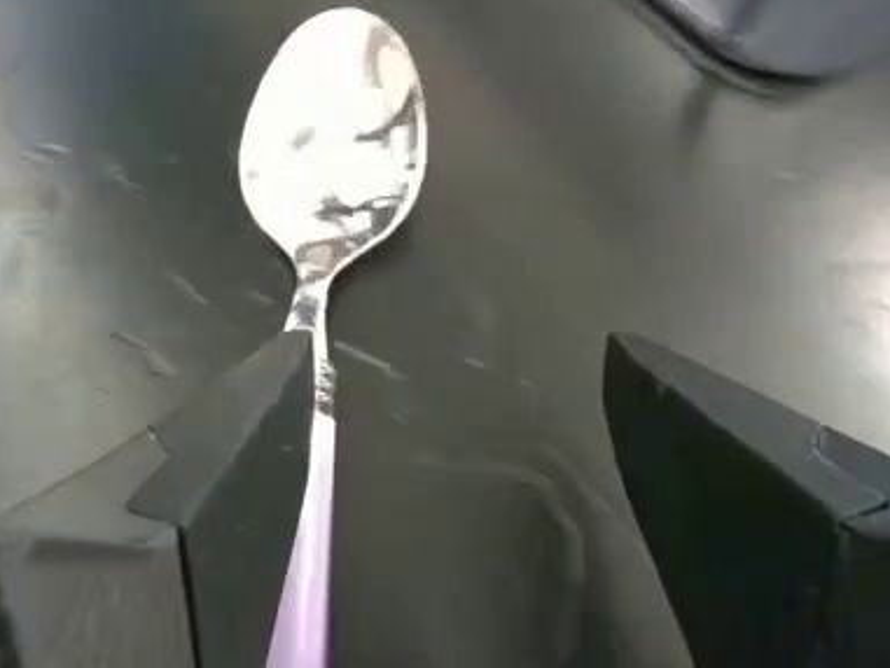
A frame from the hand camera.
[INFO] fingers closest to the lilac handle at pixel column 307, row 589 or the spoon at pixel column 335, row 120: lilac handle
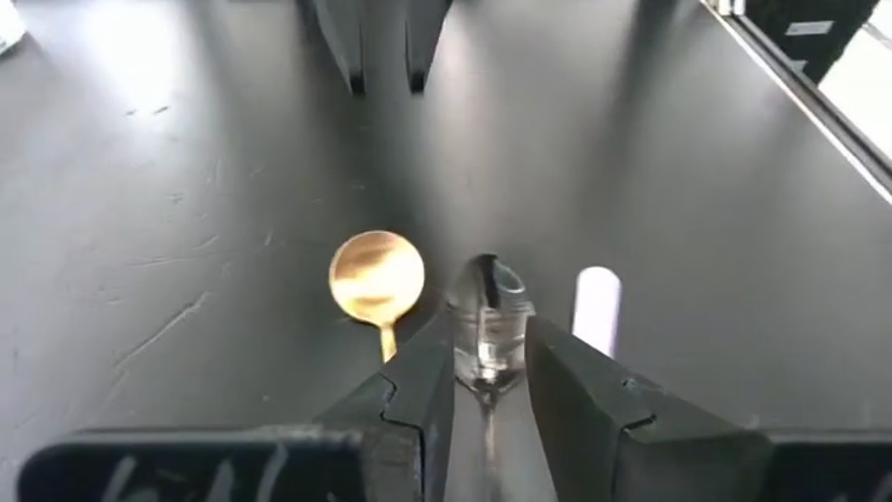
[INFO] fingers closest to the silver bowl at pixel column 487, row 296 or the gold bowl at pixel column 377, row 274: silver bowl
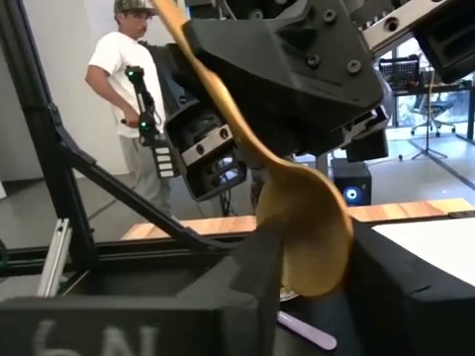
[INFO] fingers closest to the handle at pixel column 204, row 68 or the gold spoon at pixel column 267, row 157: gold spoon
